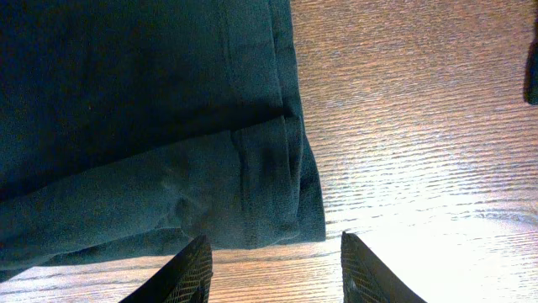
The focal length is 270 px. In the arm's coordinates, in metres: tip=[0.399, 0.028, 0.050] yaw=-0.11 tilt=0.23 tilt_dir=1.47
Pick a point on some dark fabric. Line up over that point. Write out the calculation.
Dark fabric: at (155, 156)
Going straight down, the gripper lands at: (266, 209)
Error right in the picture: about -0.055 m
Error up in the picture: about 0.023 m
Picture right, in the arm's axes = (cos(yaw), sin(yaw)) = (cos(-0.11), sin(-0.11)) = (0.994, -0.110)
Picture up, in the arm's axes = (-sin(yaw), cos(yaw)) = (0.110, 0.994)
Move = error right * picture right + error up * picture up = -0.055 * (0.994, -0.110) + 0.023 * (0.110, 0.994) = (-0.052, 0.029) m
Goal = tip + move = (0.399, 0.028) + (-0.052, 0.029) = (0.347, 0.057) m
Distance to move = sqrt((-0.052)^2 + 0.029^2) = 0.060 m
Already lined up (within 0.02 m)? 0.060 >= 0.02, so no
